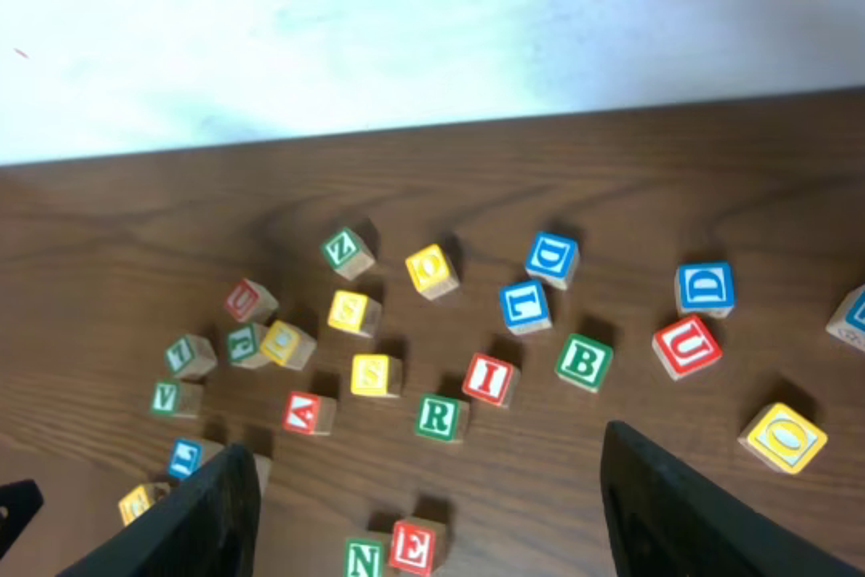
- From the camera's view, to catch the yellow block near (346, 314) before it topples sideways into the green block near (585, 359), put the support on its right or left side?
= right
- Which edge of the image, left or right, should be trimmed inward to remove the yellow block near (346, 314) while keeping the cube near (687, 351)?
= left
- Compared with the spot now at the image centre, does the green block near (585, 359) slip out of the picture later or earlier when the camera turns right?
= later
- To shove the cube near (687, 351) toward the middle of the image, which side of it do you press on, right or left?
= right
